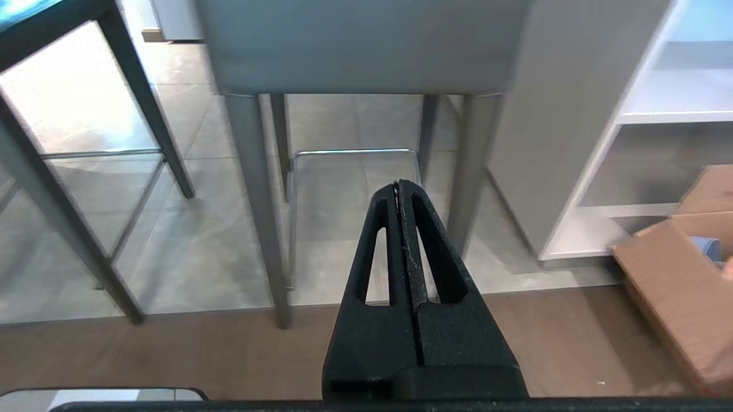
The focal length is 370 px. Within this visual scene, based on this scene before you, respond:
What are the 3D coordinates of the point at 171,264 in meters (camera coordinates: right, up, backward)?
(-0.503, -0.150, -0.949)

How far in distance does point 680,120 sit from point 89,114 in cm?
189.0

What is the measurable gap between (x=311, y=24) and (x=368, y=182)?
807 mm

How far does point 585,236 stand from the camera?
2.888 feet

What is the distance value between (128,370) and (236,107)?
61.9 cm

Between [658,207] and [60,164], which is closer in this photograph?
[658,207]

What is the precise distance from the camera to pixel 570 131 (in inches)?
28.35

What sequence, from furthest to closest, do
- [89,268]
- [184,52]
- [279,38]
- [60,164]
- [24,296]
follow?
[184,52] → [60,164] → [24,296] → [89,268] → [279,38]

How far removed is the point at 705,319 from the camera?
25.63 inches

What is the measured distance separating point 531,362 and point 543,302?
0.169 m

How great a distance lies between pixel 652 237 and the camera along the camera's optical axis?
0.782 metres

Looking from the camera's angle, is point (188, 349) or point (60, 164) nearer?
point (188, 349)

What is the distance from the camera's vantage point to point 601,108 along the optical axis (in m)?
0.631

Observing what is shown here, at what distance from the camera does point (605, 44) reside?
2.019 feet

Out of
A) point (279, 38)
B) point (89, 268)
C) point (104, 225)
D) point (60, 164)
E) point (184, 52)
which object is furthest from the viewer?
point (184, 52)

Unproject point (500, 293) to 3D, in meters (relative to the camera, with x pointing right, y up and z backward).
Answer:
(0.327, -0.216, -0.905)

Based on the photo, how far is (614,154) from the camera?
3.644 feet

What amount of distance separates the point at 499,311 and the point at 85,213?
1.176 meters

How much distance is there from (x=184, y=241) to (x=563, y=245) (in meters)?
0.965

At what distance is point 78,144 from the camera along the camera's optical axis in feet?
4.372

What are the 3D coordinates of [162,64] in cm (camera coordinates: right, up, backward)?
(-104.1, 71.8, -187.4)

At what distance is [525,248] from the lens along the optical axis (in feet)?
3.326
